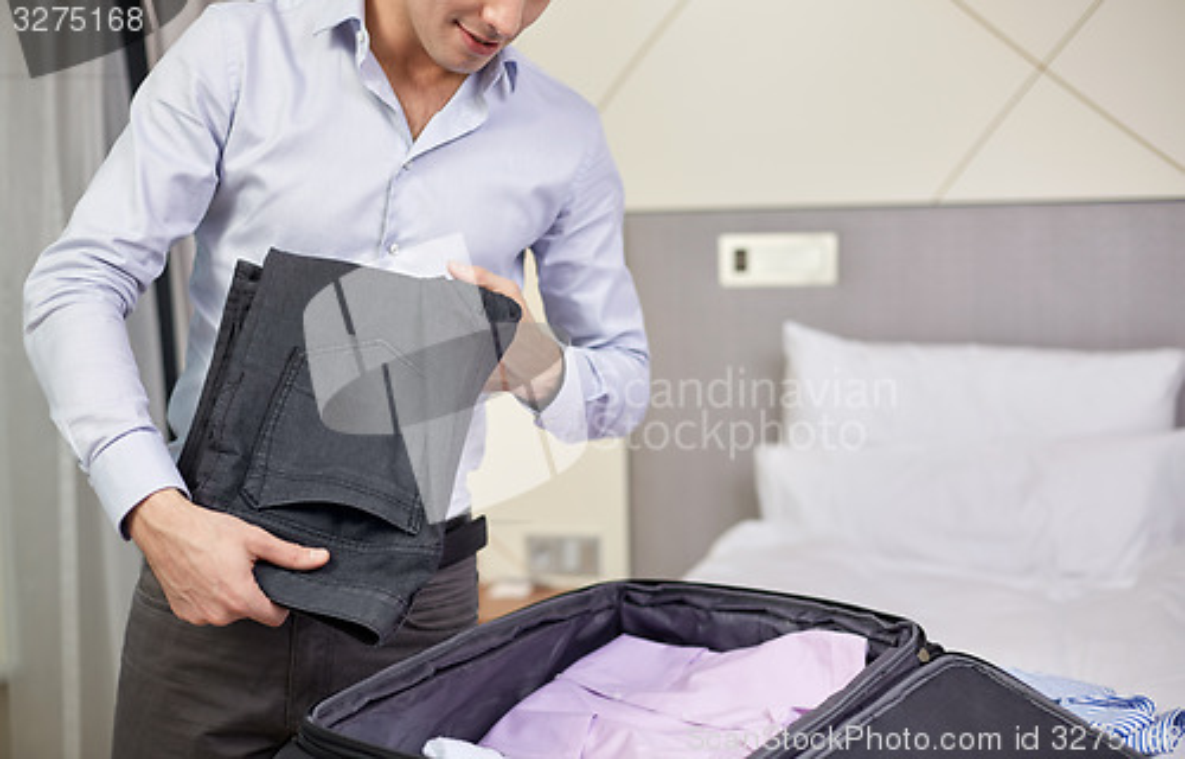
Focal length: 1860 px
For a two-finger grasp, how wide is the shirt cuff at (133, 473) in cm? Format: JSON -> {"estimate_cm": 8}
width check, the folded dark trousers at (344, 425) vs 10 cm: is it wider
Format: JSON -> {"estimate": true}
